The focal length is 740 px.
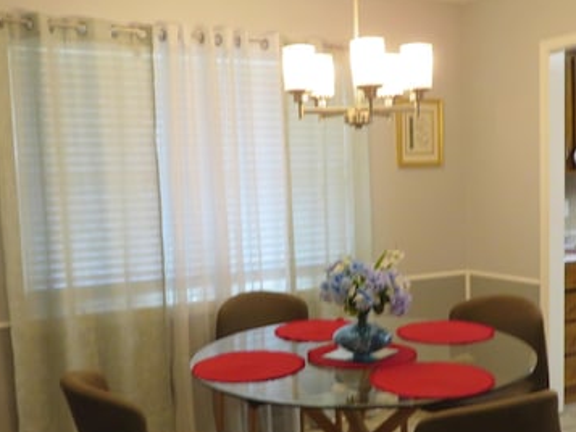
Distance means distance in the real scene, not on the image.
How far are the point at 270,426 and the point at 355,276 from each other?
170 cm

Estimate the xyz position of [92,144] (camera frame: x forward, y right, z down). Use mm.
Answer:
(3427, -870, -319)

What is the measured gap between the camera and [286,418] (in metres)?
3.88

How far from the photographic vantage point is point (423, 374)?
229 cm

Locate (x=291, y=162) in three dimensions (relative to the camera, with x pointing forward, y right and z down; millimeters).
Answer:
(3841, 19, -276)

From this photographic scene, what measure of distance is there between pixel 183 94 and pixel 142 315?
1.06 meters

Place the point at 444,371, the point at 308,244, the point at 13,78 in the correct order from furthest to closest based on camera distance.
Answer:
the point at 308,244, the point at 13,78, the point at 444,371

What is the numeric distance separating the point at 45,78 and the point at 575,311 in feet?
9.99

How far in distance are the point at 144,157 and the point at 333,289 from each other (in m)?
1.46

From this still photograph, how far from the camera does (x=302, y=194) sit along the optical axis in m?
3.89

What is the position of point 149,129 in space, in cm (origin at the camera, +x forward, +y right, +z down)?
(354, -64, -40)

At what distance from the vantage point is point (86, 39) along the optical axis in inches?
134

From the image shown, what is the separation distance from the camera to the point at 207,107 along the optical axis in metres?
3.64

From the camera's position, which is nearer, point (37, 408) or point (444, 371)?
point (444, 371)

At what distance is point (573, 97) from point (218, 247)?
7.60ft

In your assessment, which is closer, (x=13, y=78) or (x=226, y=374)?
(x=226, y=374)

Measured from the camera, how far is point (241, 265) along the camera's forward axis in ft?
12.2

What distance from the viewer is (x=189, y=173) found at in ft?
11.8

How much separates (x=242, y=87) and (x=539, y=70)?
1.57 metres

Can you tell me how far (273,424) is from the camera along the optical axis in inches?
152

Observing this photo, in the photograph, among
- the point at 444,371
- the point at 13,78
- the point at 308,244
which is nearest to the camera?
the point at 444,371

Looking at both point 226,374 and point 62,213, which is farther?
point 62,213

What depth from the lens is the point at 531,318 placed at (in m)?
2.92
